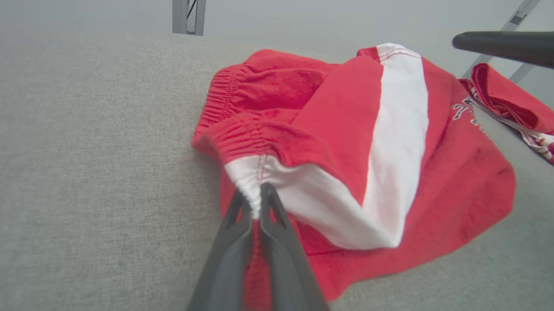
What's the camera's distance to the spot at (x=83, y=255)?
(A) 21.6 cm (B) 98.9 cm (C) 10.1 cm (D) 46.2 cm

(C) 10.1 cm

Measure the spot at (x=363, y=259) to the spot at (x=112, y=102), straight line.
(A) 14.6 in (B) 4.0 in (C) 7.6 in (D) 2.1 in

(C) 7.6 in

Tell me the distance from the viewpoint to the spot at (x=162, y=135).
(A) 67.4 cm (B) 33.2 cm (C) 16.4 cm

(C) 16.4 cm

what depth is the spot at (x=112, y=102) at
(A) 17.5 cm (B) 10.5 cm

(A) 17.5 cm

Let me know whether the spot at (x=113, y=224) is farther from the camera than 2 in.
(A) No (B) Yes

(B) Yes

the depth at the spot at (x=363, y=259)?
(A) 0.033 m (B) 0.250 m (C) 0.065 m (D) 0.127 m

(D) 0.127 m

